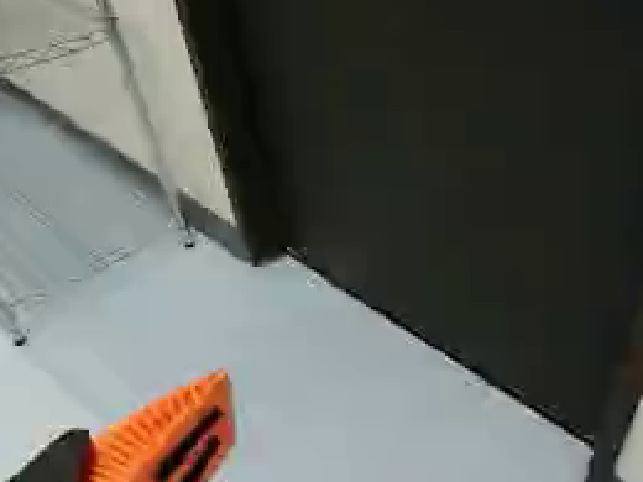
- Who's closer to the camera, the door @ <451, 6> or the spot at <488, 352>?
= door @ <451, 6>
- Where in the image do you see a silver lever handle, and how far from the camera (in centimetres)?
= Not in this picture.
